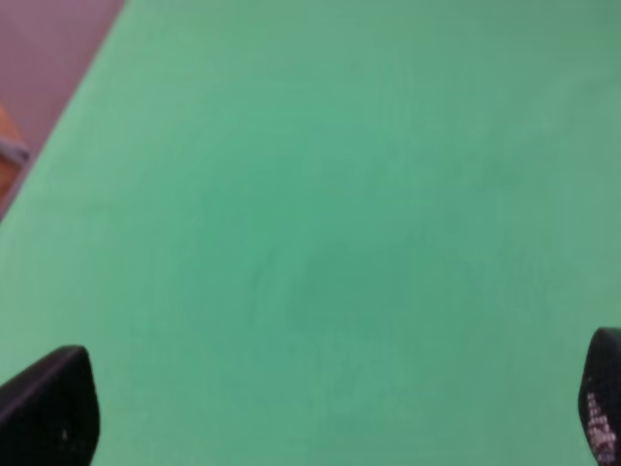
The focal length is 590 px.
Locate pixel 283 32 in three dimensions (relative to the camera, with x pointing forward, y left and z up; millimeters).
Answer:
(377, 16, 124)

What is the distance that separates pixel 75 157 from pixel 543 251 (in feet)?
0.860

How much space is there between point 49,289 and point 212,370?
0.319 ft

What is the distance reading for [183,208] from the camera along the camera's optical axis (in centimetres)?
32.6

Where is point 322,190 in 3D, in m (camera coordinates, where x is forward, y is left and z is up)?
(0.327, -0.007, 0.021)

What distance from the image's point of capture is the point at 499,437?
265mm

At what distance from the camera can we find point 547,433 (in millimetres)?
264

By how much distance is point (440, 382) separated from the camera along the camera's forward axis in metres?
0.279

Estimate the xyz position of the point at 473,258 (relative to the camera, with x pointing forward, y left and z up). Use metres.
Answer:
(0.304, -0.084, -0.016)

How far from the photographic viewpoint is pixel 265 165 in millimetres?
335

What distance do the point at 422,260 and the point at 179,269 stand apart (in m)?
0.127

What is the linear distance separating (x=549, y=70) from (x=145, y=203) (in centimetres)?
24.7

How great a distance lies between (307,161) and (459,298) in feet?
0.369

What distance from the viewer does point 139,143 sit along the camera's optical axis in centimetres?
34.4

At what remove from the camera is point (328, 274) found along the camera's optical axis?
0.305 meters

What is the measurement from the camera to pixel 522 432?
10.46 inches

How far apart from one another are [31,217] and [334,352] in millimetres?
181

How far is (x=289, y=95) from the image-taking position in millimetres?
355
